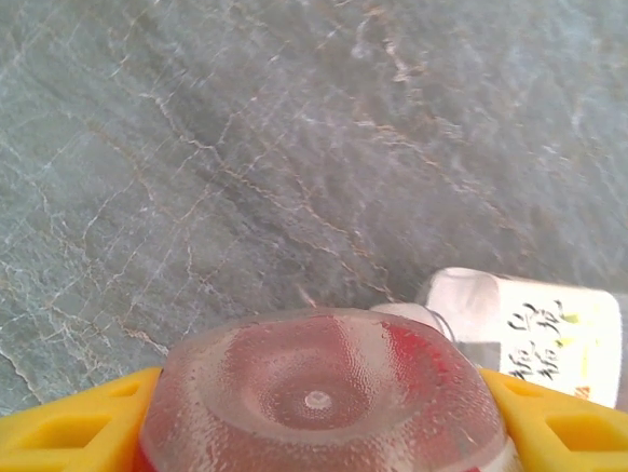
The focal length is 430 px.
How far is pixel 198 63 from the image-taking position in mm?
164

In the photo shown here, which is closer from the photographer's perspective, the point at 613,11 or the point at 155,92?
the point at 155,92

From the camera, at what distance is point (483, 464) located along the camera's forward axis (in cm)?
6.1

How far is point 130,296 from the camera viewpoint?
0.512 ft

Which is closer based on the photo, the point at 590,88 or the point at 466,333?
the point at 466,333

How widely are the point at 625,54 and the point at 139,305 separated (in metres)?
0.342

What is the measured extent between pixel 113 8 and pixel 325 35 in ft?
0.281

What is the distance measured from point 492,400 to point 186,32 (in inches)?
6.30

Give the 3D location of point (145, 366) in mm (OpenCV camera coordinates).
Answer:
(-63, 49, 159)

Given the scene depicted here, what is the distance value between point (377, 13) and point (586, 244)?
19.9cm

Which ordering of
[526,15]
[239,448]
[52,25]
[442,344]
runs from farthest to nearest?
1. [526,15]
2. [52,25]
3. [442,344]
4. [239,448]

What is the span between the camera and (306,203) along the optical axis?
186 mm

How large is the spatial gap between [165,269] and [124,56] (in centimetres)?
7.9

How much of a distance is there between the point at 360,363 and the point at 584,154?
26.3 cm

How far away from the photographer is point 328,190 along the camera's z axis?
0.625 ft

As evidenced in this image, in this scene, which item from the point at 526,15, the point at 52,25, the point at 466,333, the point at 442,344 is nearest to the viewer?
the point at 442,344

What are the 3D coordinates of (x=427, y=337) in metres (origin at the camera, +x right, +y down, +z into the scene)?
(0.023, 0.021, 0.087)

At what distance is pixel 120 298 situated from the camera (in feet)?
0.507

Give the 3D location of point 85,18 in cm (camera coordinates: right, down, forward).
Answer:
(-8.0, -7.6, 14.7)

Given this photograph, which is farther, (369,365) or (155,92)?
(155,92)

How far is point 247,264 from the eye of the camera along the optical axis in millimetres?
175

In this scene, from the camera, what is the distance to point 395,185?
0.206 m

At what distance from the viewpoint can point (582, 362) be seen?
192 millimetres
